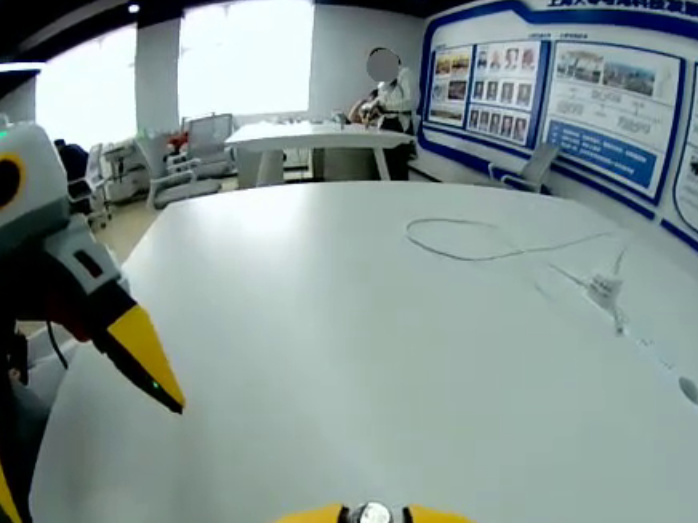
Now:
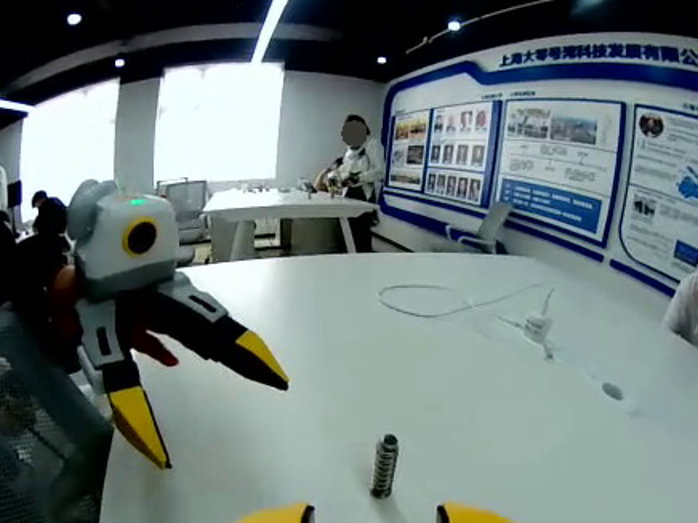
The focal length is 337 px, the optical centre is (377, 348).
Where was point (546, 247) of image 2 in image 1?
[594, 196]
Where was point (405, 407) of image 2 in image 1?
[424, 400]
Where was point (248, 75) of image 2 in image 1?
[276, 11]
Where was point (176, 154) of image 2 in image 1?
[200, 90]
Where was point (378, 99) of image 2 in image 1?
[417, 34]
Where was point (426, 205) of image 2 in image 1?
[468, 142]
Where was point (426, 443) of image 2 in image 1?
[449, 469]
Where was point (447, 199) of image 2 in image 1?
[490, 136]
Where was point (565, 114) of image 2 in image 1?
[620, 61]
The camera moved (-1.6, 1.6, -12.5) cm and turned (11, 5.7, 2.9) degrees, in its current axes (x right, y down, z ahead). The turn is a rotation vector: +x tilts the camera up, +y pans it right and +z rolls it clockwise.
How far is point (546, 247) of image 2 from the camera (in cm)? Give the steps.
Same point in image 1: (594, 196)
Lens distortion: too large to triangulate
Depth by eye ≈ 229.8 cm
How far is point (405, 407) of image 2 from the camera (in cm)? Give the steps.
Same point in image 1: (424, 400)
Lens distortion: small
Corrected for the turn = (424, 400) rotated by (-11, -5.7, -2.9) degrees = (396, 467)
Disparity in y = 467 − 407 = 60 px
Pixels from centre = 467 − 348 = 119 px
Depth = (focal length × move down − pixels from centre × move ahead) ÷ disparity = (337 × 1.6 − 119 × (-12.5)) ÷ 60 = (539.2 − (-1487.5)) ÷ 60 = 2026.7 ÷ 60 = 33.8 cm
